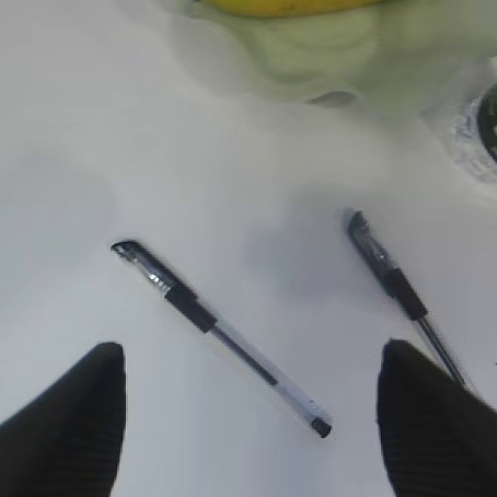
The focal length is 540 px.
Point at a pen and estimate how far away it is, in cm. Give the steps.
Pixel: (180, 295)
Edges: (120, 242), (330, 433)
Apparent size = sqrt((330 - 120)^2 + (433 - 242)^2) = 284 px
Physical size ≈ 15.0 cm
Distance from the camera = focal length * physical size / apparent size = 540 * 15.0 / 284 = 28.5 cm
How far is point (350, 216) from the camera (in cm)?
31.3
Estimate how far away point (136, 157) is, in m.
0.303
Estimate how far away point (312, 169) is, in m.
0.315
